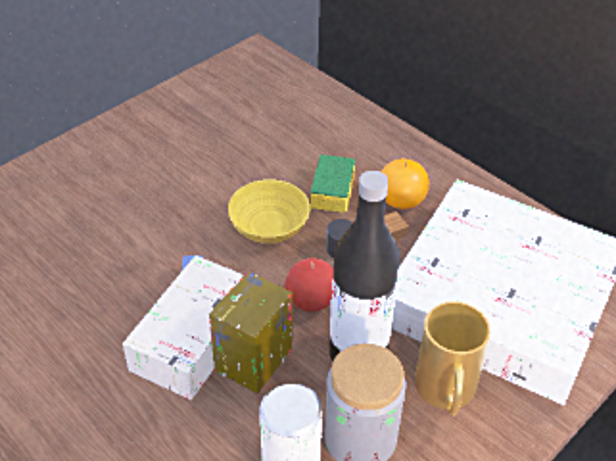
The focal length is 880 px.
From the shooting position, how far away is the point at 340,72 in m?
1.81

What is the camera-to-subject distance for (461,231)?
47.35 inches

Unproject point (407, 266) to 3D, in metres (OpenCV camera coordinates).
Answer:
(0.132, 0.047, 1.157)

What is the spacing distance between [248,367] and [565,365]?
0.38 meters

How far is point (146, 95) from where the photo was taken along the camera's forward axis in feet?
4.93

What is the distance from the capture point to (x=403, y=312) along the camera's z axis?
1.13 metres

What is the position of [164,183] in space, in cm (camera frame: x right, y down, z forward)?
(-22.1, -7.3, 135.1)

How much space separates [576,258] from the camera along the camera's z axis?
1.17 m

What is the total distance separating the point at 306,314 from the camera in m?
1.18

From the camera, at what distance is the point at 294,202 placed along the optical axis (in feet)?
4.26

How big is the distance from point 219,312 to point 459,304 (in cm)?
28.5

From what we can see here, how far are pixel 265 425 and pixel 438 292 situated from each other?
0.32 m

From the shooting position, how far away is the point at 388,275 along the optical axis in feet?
3.23

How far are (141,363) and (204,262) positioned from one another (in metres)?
0.16
